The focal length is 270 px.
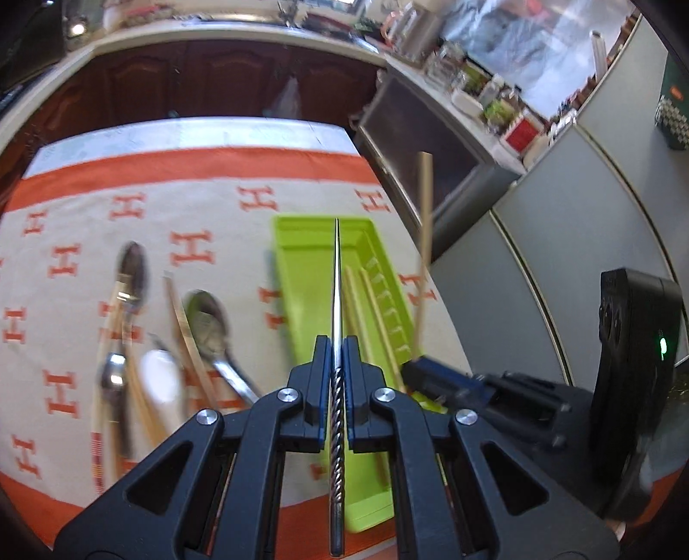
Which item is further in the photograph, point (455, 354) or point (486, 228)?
point (486, 228)

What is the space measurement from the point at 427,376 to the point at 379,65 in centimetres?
107.1

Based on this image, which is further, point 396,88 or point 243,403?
point 396,88

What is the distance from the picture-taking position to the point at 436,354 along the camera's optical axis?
11.50 inches

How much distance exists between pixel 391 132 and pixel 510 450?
97.4 cm

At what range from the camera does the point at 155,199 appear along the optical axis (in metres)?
0.265

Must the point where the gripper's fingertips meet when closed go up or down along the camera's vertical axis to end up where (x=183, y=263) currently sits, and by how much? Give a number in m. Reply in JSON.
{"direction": "up", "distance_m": 0.042}

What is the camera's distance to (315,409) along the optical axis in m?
0.074

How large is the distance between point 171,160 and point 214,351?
0.282 metres

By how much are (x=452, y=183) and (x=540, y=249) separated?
30.3cm

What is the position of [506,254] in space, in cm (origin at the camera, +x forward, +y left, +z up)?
(55.0, -40.9, 3.9)

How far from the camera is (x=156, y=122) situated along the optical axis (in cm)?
33.7

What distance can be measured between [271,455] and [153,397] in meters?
0.178

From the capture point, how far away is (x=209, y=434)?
0.189 feet

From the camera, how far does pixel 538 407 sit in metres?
0.104

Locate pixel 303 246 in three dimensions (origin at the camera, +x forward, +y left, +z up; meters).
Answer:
(0.301, 0.039, 0.028)

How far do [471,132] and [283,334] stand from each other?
0.651 metres

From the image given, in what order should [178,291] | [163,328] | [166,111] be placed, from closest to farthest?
[163,328] → [178,291] → [166,111]

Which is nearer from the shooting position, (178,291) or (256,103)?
(178,291)

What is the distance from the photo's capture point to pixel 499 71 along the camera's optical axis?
0.618 m

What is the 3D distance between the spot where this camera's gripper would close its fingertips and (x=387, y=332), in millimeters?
159

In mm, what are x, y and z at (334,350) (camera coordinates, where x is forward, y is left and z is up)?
(118, 2, -37)

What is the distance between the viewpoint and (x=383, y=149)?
89.0 cm

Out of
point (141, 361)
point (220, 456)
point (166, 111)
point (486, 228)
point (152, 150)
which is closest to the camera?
point (220, 456)

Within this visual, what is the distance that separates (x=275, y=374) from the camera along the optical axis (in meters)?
0.224

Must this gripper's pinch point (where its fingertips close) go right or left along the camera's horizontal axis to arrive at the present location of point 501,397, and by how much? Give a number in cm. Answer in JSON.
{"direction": "right", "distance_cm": 10.3}

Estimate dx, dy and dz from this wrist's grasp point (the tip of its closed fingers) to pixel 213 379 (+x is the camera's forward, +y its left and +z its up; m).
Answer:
(0.070, 0.109, -0.061)
